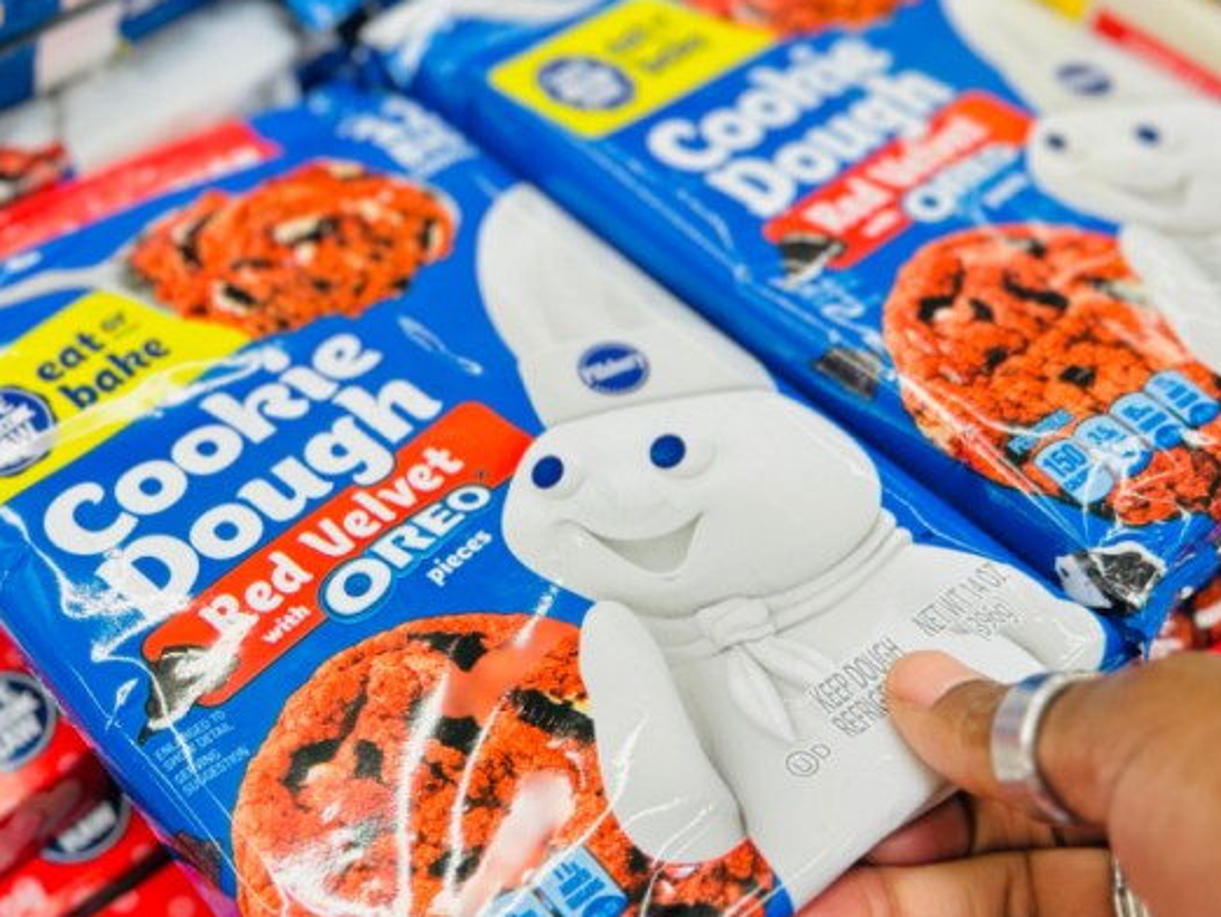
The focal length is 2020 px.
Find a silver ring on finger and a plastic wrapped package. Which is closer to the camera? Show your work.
Silver ring on finger: pixel (1023, 745), depth: about 30.6 cm
Plastic wrapped package: pixel (443, 609), depth: about 34.0 cm
Comparison: 30.6 < 34.0
Closer: silver ring on finger
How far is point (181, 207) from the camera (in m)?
0.41
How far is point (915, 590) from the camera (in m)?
0.34
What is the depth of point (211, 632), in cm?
34.0
